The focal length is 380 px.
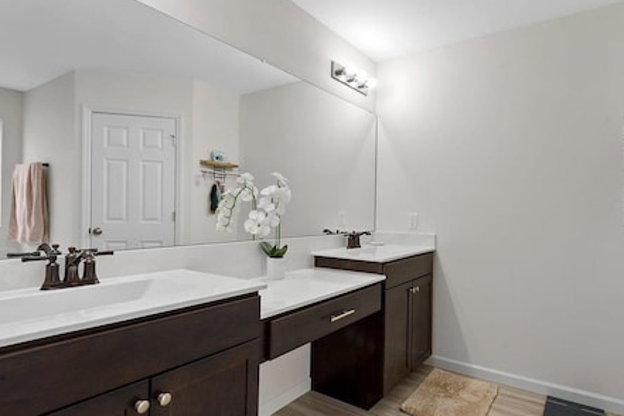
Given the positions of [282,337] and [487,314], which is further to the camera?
[487,314]

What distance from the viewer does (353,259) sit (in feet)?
7.58

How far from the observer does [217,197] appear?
1.94 meters

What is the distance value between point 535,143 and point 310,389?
2201 mm

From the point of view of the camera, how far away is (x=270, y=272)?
211 centimetres

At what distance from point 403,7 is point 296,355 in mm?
2296

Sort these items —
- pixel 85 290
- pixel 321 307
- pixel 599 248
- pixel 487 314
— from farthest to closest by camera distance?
pixel 487 314
pixel 599 248
pixel 321 307
pixel 85 290

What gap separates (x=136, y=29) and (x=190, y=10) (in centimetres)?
27

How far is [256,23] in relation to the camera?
6.93ft

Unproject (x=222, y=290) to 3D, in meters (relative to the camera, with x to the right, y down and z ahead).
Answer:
(-0.28, 0.27, 1.30)

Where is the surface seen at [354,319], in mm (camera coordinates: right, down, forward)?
(228, 568, 1921)

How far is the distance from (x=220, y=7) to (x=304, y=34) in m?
0.66

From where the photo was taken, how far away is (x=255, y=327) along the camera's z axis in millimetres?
1393

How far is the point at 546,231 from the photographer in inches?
90.0

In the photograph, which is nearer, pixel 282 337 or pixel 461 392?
pixel 282 337

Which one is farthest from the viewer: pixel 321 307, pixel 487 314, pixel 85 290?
pixel 487 314

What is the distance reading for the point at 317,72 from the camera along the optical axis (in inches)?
99.4

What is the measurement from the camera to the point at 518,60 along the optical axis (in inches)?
94.6

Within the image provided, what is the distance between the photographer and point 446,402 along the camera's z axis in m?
2.23

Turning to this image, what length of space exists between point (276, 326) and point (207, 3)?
59.5 inches

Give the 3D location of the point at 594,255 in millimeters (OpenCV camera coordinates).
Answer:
(1738, 292, 2111)

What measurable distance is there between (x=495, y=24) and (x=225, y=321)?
2476 millimetres

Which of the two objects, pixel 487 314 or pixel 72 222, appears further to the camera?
pixel 487 314
